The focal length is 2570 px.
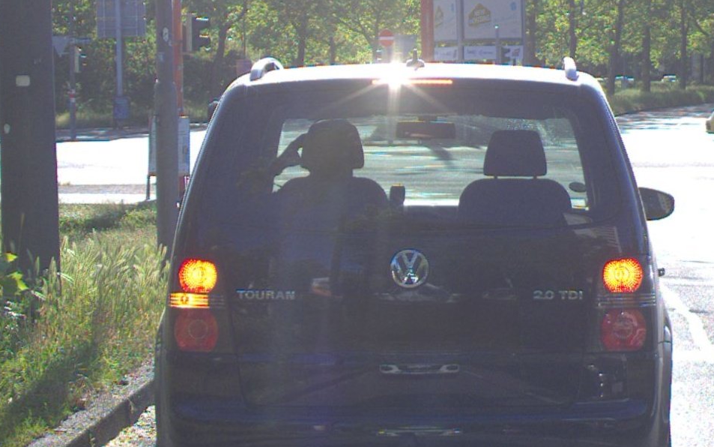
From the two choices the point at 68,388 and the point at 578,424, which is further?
the point at 68,388

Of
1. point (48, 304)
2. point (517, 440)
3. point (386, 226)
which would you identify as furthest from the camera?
point (48, 304)

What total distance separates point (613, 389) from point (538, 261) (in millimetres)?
462

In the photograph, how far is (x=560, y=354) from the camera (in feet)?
26.3

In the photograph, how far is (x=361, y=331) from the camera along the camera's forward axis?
8.09 m

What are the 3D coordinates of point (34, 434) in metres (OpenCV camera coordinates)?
(-1.30, 0.85, 10.52)

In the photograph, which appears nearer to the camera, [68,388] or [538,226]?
[538,226]

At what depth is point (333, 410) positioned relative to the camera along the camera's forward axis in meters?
7.87

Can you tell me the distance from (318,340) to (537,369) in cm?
69

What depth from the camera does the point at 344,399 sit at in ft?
26.3

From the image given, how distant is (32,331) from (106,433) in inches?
57.7

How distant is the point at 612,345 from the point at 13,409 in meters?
3.83

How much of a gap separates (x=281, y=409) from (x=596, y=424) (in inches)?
38.5

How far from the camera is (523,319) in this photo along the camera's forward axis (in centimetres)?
816

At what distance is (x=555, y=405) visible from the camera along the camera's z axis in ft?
26.1

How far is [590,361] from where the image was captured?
7.95 meters

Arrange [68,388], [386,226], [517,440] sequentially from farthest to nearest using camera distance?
[68,388]
[386,226]
[517,440]

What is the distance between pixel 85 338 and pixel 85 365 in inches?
18.5

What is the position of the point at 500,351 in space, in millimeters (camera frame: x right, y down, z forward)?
(450, 398, 8065)

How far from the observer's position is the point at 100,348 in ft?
43.5

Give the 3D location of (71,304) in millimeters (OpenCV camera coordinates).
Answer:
(-1508, 427, 13703)

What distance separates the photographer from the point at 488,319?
8047mm
